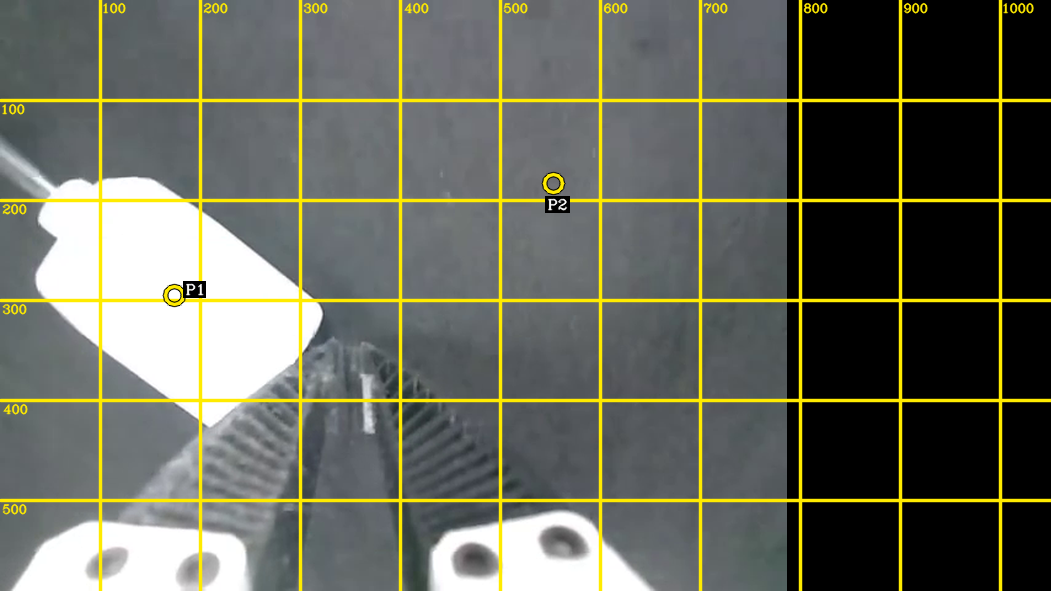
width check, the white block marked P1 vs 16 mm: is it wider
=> Yes.
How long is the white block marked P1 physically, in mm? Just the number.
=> 60
